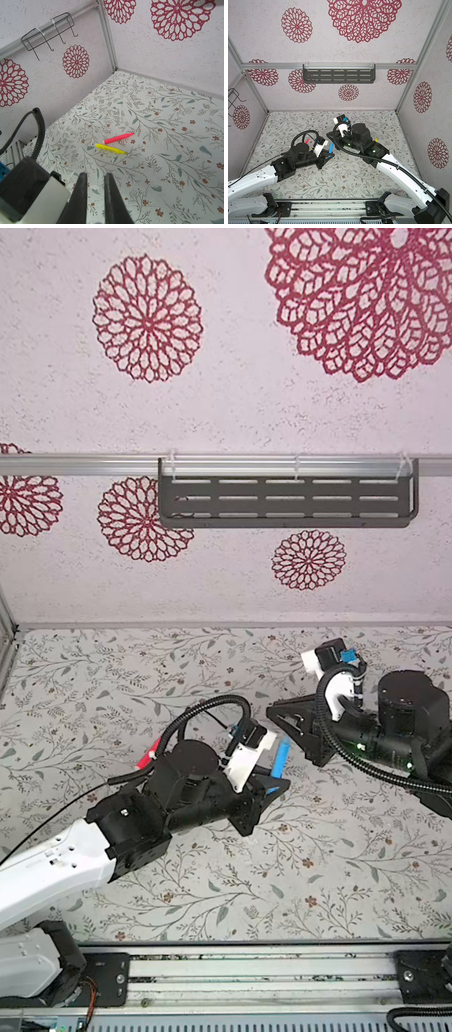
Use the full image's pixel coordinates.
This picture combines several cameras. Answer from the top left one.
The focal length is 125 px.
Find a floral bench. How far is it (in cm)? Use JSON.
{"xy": [190, 155], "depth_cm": 37.2}
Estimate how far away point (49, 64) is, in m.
0.636
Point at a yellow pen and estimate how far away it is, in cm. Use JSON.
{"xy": [111, 149], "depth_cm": 45.7}
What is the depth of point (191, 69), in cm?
51.7
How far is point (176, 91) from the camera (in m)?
0.545
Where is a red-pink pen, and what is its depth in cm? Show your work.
Pixel: (119, 138)
Edge pixels: (104, 142), (134, 133)
Size in pixels = √((134 - 104)² + (142 - 133)²) = 31 px
Real size ≈ 11.8 cm
Depth = focal length × real size / size in pixels = 125 × 11.8 / 31 = 47.6 cm
